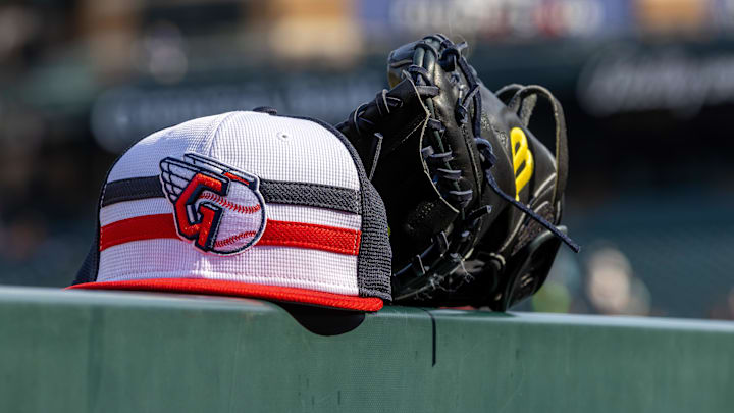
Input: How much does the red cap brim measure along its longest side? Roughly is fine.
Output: ~0.18 m
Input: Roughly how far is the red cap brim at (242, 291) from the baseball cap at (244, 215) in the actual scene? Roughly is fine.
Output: ~0.05 m
